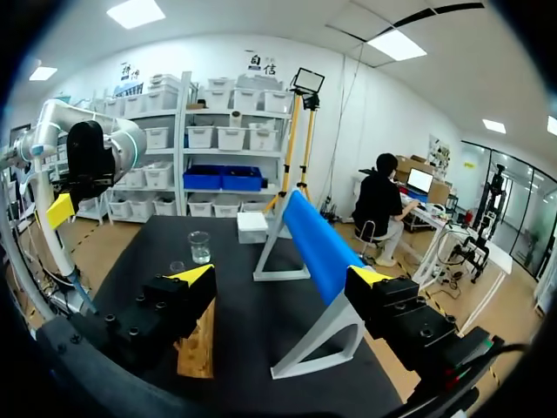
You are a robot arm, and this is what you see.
- Let me know the depth of the surface at (318,57). A rough figure will do.
- 7 feet, roughly.
- Let me know the depth of the surface at (172,185). A rough figure will do.
- 6 feet, roughly.
- Let me know the depth of the surface at (382,128). A rough figure will do.
- 8 feet, roughly.
- Let me know the depth of the surface at (419,120). A rough figure will do.
- 9 feet, roughly.
- Is the surface at (339,275) less than 0.4 feet from the camera? (Y/N)
- N.
- Roughly how far is the surface at (339,275) from the surface at (382,128) in the actual scene? A rough figure will do.
- Around 10 feet.
